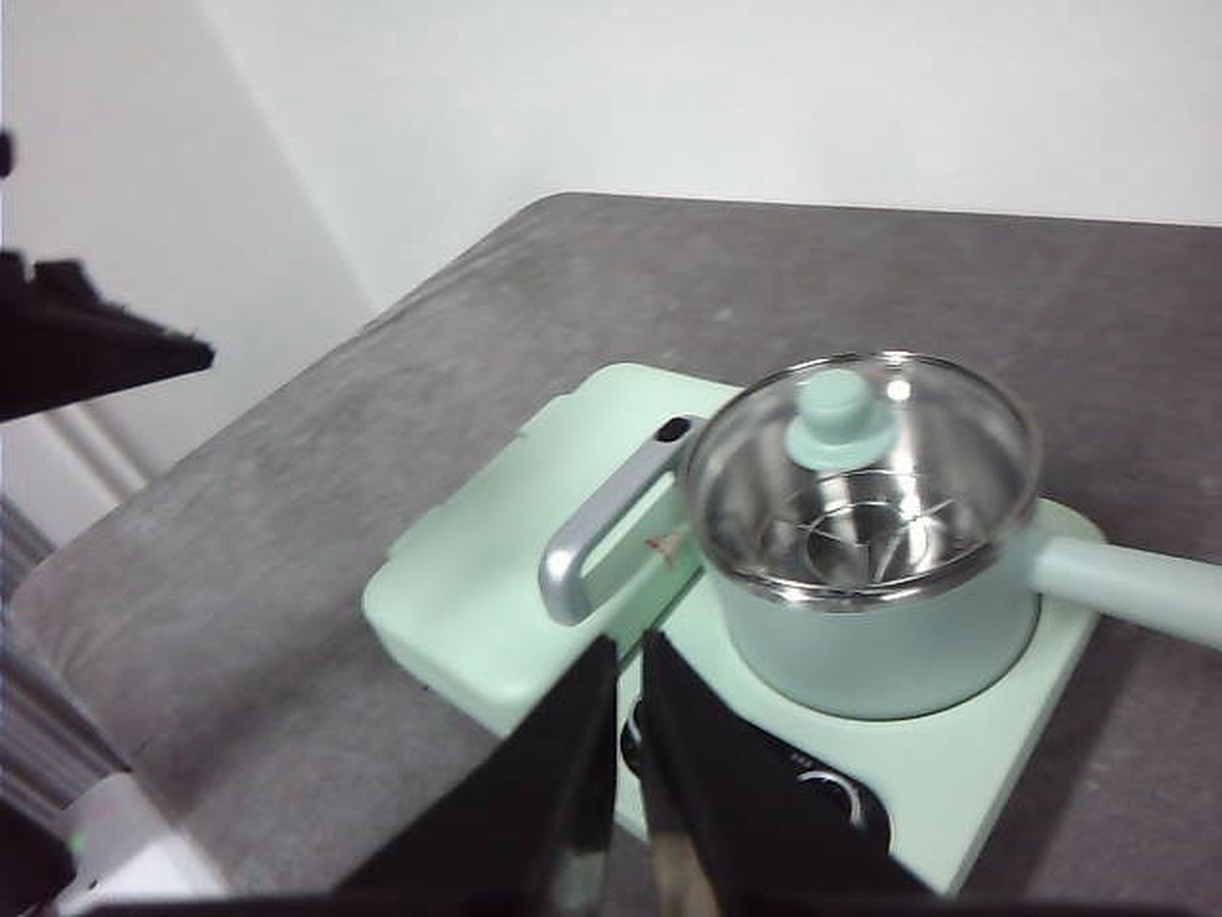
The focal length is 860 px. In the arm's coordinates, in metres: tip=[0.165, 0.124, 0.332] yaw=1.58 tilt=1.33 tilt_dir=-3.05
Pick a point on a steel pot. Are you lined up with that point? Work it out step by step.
Steel pot: at (860, 491)
Spot straight below the gripper: below the picture
Offset right in the picture ≈ 0.056 m
Offset up in the picture ≈ 0.232 m
Picture right, in the arm's axes = (cos(yaw), sin(yaw)) = (cos(1.58), sin(1.58)) = (-0.009, 1.000)
Picture up, in the arm's axes = (-sin(yaw), cos(yaw)) = (-1.000, -0.009)
Move = offset right × picture right + offset up × picture up = 0.056 × (-0.009, 1.000) + 0.232 × (-1.000, -0.009) = (-0.233, 0.054) m
Target = tip + move = (0.165, 0.124) + (-0.233, 0.054) = (-0.068, 0.178) m
Length of the move = √((-0.233)² + 0.054²) = 0.239 m
Lined up (within 0.02 m)? 0.239 ≥ 0.02, so no
